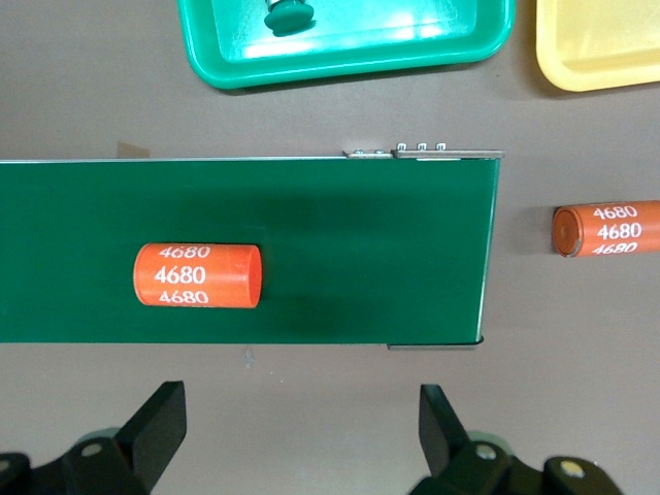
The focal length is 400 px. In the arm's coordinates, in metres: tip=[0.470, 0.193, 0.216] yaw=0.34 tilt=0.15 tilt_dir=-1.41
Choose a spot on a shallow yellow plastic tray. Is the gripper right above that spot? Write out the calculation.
Shallow yellow plastic tray: at (594, 43)
Going straight down, the gripper lands at: (321, 275)
Error right in the image ≈ 0.223 m
Error up in the image ≈ 0.176 m
Image right, in the arm's axes = (cos(yaw), sin(yaw)) = (cos(0.34), sin(0.34)) = (0.943, 0.333)
Image up, in the arm's axes = (-sin(yaw), cos(yaw)) = (-0.333, 0.943)
Move = error right × image right + error up × image up = 0.223 × (0.943, 0.333) + 0.176 × (-0.333, 0.943) = (0.152, 0.240) m
New position = tip + move = (0.470, 0.193) + (0.152, 0.240) = (0.622, 0.433) m
Length of the move = √(0.152² + 0.240²) = 0.284 m
Lined up (within 0.02 m)? 0.284 ≥ 0.02, so no
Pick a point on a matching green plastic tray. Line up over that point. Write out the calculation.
Matching green plastic tray: at (354, 36)
Going straight down, the gripper lands at: (321, 275)
Error right in the image ≈ 0.028 m
Error up in the image ≈ 0.183 m
Image right, in the arm's axes = (cos(yaw), sin(yaw)) = (cos(0.34), sin(0.34)) = (0.943, 0.333)
Image up, in the arm's axes = (-sin(yaw), cos(yaw)) = (-0.333, 0.943)
Move = error right × image right + error up × image up = 0.028 × (0.943, 0.333) + 0.183 × (-0.333, 0.943) = (-0.035, 0.182) m
New position = tip + move = (0.470, 0.193) + (-0.035, 0.182) = (0.435, 0.375) m
Length of the move = √((-0.035)² + 0.182²) = 0.185 m
Already lined up (within 0.02 m)? 0.185 ≥ 0.02, so no
